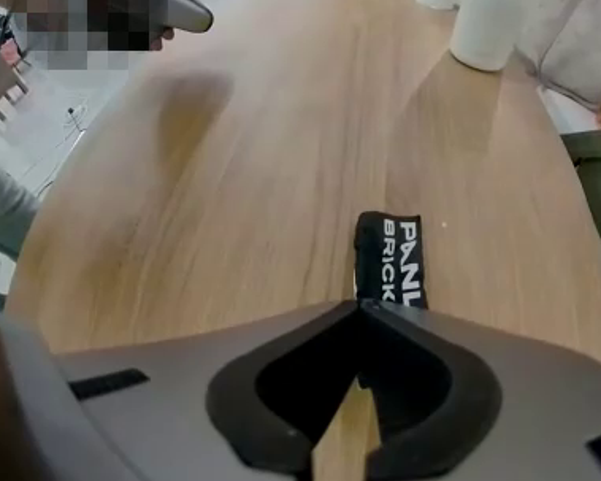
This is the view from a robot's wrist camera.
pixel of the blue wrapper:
Not visible.
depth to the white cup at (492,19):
11 cm.
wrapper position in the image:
(390,253)
